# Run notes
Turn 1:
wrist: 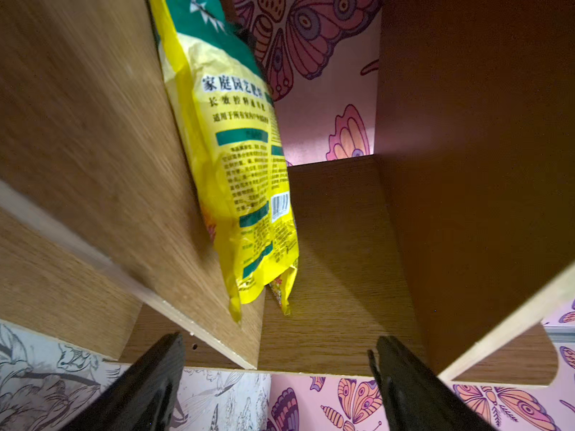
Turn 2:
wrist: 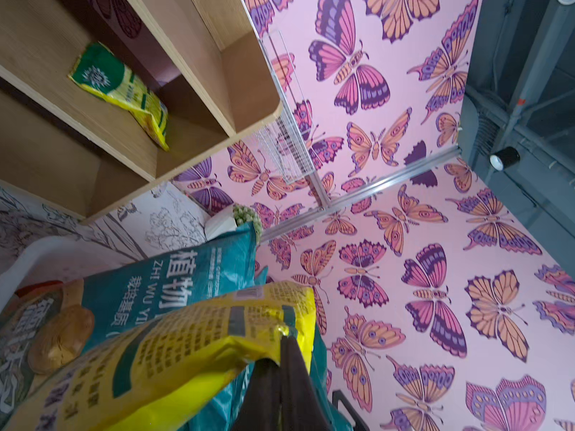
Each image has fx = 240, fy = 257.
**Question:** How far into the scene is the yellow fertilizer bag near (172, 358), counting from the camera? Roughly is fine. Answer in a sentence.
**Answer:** Its depth is about 8 cm.

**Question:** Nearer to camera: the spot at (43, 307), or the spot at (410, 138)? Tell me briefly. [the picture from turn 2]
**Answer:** The spot at (43, 307), by the look of it.

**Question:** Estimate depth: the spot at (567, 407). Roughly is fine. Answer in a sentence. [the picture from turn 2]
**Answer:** It's 59 cm away.

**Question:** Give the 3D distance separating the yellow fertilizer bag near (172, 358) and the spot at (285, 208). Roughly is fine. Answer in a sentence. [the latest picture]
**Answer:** The distance is about 93 cm.

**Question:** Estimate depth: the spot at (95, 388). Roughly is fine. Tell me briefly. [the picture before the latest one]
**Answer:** 24 cm from the camera.

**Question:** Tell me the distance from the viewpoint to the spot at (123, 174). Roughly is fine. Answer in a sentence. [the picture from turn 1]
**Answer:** It's about 10 cm away.

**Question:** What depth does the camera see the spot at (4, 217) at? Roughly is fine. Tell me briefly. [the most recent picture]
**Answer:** Roughly 32 cm.

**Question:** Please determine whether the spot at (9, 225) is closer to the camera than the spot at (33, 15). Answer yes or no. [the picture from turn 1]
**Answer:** no

